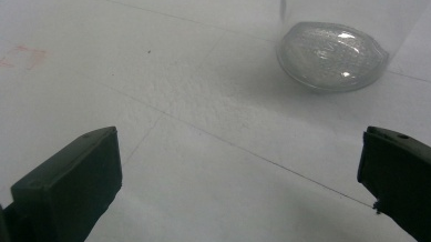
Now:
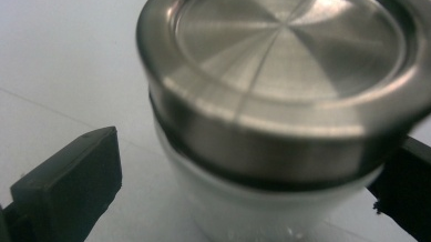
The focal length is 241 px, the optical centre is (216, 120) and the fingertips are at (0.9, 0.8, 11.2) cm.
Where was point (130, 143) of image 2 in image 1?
[226, 30]
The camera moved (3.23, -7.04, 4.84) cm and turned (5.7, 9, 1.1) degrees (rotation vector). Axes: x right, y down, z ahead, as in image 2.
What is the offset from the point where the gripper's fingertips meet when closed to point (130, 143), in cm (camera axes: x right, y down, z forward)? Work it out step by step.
In image 1: (226, 30)
Lens distortion: small
With the camera's turn undone = (226, 30) rotated by (-5.7, -9, -1.1) degrees = (187, 56)
Shift in y = 56 - 143 = -87 px
Pixels from centre = 56 - 120 = -64 px
Depth = (focal length × move down - pixels from centre × move ahead) / shift = (241 × (-7.04) - (-64) × 4.84) / (-87) = (-1696.64 - (-309.76)) / (-87) = -1386.88 / (-87) = 15.9 cm
Right of the camera = (x - centre x) × depth / focal length = (130 - 216) × 15.9 / 241 = -5.7 cm
Down from the camera = (y - centre y) × depth / focal length = (143 - 120) × 15.9 / 241 = 1.5 cm
From the fingertips = (right, down, depth) - fingertips = (-5.7, 1.5, 15.9) - (0.9, 0.8, 11.2) = (-6.6, 0.7, 4.7) cm
Between the fingers? no
